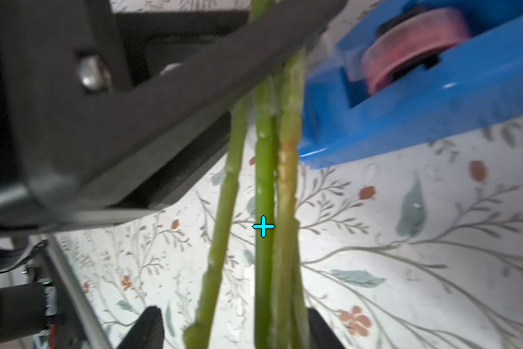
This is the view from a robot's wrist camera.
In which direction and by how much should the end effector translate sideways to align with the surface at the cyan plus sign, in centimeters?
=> 0.9 centimetres to the right
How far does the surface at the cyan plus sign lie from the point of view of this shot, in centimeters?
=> around 8.2 centimetres
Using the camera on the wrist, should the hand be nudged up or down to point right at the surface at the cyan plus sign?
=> up
